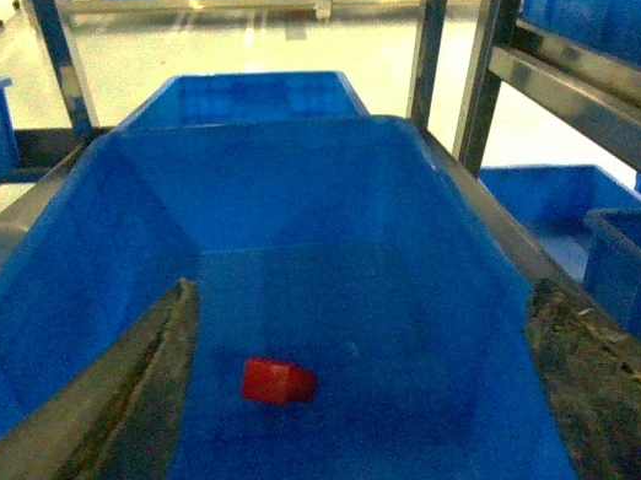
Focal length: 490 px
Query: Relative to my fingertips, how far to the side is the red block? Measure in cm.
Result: left by 3.7 cm
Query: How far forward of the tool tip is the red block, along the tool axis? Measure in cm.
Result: 18.8 cm
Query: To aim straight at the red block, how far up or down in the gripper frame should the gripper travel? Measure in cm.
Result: down by 25.2 cm
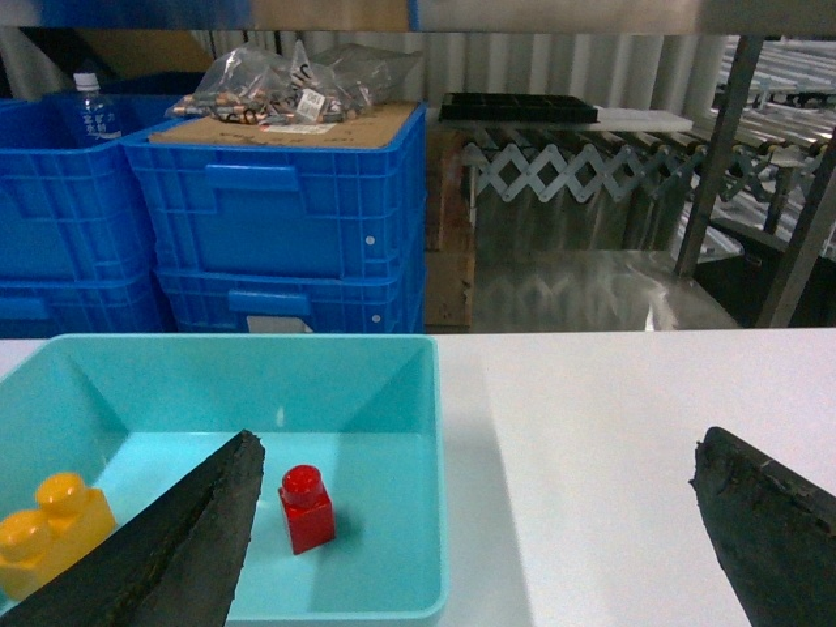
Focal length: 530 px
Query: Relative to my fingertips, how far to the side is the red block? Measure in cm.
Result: left by 9.3 cm
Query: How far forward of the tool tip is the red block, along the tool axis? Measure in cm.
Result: 16.6 cm
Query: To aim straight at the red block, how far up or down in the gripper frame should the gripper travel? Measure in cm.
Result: down by 21.6 cm
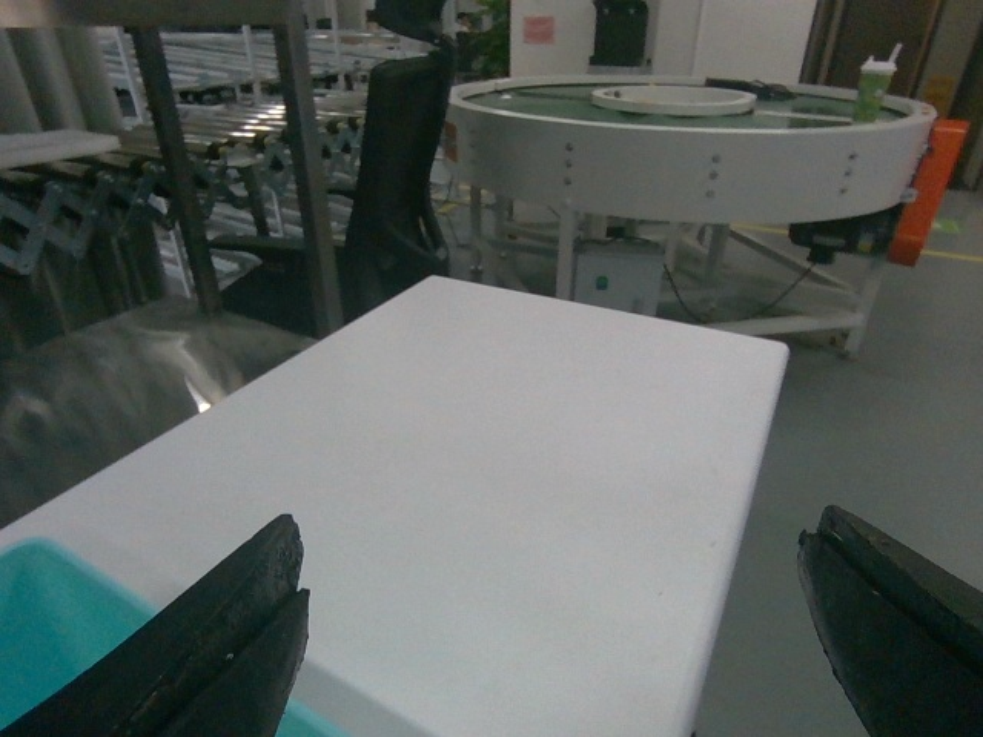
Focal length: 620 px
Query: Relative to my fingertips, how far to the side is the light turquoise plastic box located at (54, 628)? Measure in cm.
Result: left by 24.1 cm
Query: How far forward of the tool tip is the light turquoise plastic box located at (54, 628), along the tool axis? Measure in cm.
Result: 13.7 cm
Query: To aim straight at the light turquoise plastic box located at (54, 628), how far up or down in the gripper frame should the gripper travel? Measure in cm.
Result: down by 20.2 cm
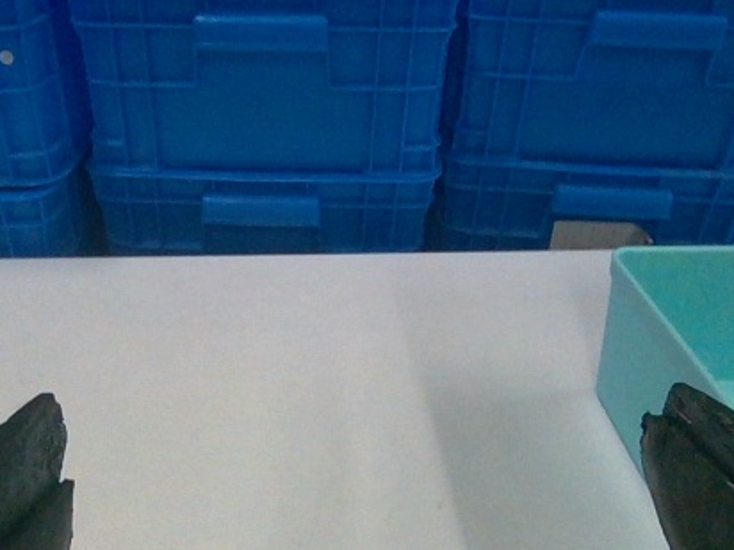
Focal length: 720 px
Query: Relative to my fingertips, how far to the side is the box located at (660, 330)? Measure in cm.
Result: right by 17.8 cm
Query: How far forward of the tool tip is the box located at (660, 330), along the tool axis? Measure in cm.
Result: 22.1 cm
